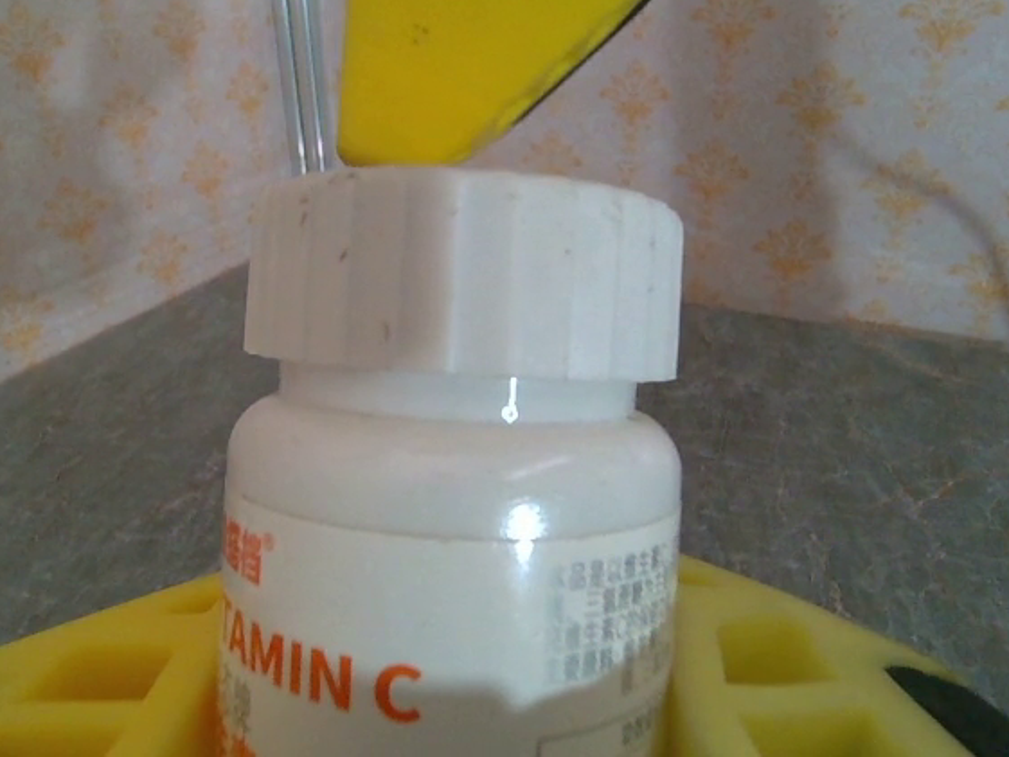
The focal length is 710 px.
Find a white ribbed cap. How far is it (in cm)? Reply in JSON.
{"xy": [425, 270], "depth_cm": 5.1}
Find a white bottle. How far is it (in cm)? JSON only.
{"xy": [452, 527], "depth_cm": 5.0}
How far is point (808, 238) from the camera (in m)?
0.58
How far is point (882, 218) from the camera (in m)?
0.55
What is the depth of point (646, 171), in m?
0.62
